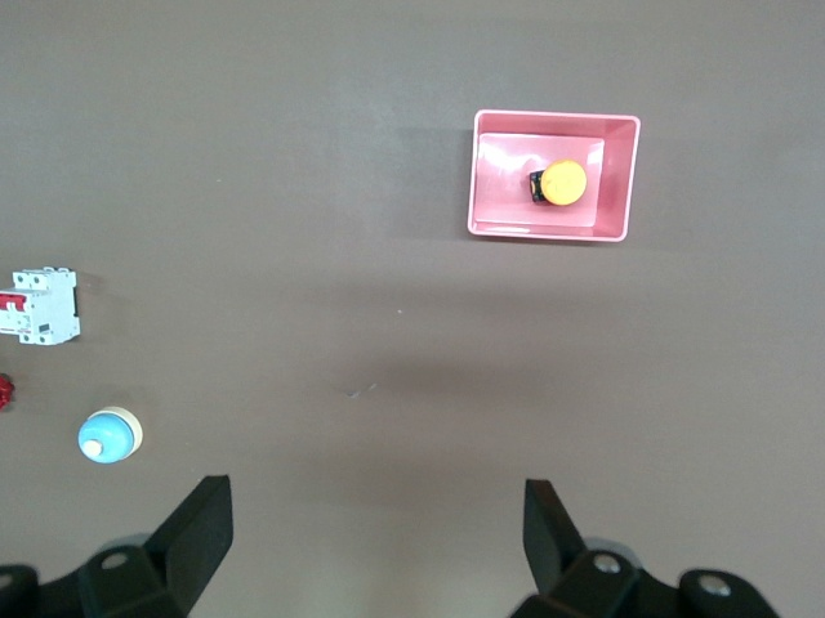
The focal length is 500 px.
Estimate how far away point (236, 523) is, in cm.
61.0
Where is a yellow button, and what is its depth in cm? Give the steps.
Position in the image: (562, 179)
Edge pixels: (540, 182), (585, 182)
Apparent size = 585 − 540 = 45 px
Real size ≈ 3.9 cm
Depth = focal length × real size ÷ apparent size = 500 × 3.9 ÷ 45 = 43.3 cm
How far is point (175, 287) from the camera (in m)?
0.553
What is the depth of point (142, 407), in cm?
58.4
